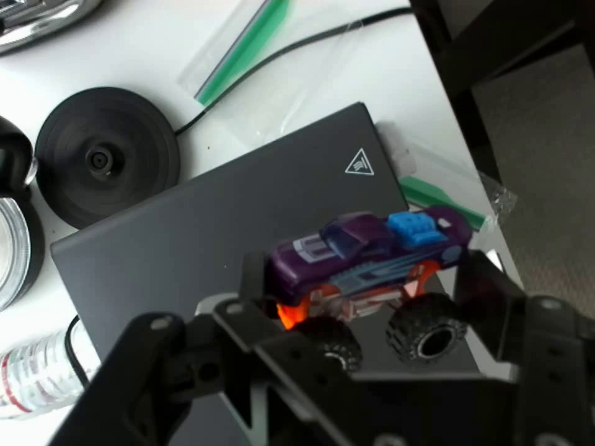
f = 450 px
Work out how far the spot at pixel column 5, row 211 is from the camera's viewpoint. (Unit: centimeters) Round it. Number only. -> 42
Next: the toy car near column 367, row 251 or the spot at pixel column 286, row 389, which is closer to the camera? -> spot at pixel column 286, row 389
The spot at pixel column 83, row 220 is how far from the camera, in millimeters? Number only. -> 443
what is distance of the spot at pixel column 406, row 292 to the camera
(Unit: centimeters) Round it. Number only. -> 16
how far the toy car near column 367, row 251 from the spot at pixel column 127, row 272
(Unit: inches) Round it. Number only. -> 7
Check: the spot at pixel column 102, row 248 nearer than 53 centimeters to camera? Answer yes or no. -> yes
